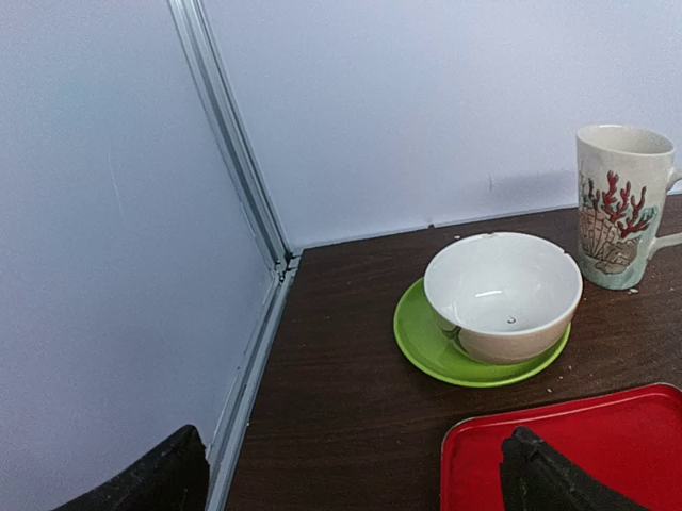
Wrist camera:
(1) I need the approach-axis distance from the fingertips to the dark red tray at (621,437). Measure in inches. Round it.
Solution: 2 in
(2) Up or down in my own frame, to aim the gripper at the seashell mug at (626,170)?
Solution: up
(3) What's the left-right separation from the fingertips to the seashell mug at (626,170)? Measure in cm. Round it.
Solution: right: 21 cm
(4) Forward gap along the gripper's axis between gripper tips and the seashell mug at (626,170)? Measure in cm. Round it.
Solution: 16 cm
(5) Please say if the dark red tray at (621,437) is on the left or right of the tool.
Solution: right
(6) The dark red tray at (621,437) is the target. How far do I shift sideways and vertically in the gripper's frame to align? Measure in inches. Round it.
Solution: right: 7 in and down: 4 in
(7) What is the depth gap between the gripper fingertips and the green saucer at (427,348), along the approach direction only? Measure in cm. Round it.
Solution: 17 cm
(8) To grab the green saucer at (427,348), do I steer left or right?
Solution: right
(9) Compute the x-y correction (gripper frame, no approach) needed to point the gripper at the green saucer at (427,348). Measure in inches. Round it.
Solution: right: 2 in and down: 4 in
